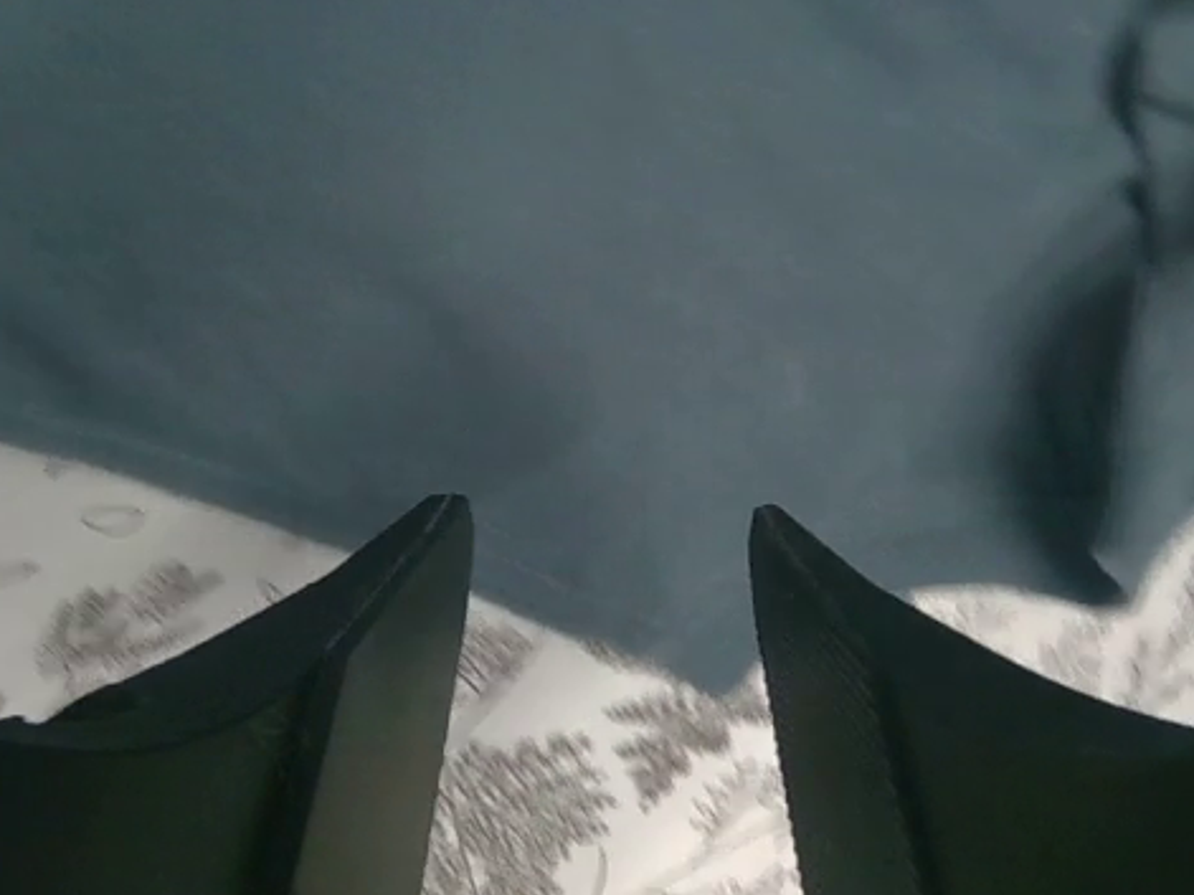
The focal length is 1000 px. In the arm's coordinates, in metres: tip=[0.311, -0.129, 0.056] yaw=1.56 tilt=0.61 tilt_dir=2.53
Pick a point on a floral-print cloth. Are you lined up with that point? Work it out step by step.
Floral-print cloth: pixel (612, 858)
Where the gripper would land if it went straight down: (517, 412)
Error right in the picture ≈ 0.020 m
Error up in the picture ≈ -0.122 m
Picture right, in the arm's axes = (cos(yaw), sin(yaw)) = (cos(1.56), sin(1.56)) = (0.011, 1.000)
Picture up, in the arm's axes = (-sin(yaw), cos(yaw)) = (-1.000, 0.011)
Move = error right * picture right + error up * picture up = 0.020 * (0.011, 1.000) + (-0.122) * (-1.000, 0.011) = (0.122, 0.019) m
New position = tip + move = (0.311, -0.129) + (0.122, 0.019) = (0.433, -0.110) m
Distance to move = sqrt(0.122^2 + 0.019^2) = 0.123 m
Lined up (within 0.02 m)? 0.123 >= 0.02, so no
